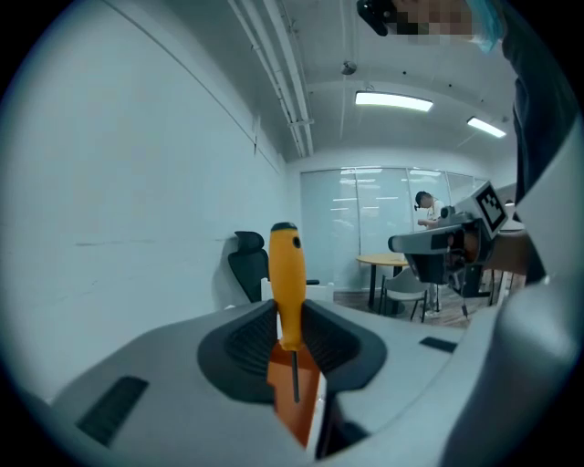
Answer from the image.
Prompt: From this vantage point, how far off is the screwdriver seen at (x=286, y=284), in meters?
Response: It's about 0.10 m away.

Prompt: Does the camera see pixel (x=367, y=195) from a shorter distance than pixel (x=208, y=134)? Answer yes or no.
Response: No.

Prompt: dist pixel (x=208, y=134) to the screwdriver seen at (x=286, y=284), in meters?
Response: About 1.12 m, straight-line.

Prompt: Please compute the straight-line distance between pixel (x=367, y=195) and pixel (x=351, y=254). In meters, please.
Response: roughly 1.20 m

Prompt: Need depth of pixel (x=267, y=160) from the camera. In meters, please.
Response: Somewhere near 1.81 m.

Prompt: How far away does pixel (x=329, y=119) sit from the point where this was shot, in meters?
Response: Maybe 2.44 m.

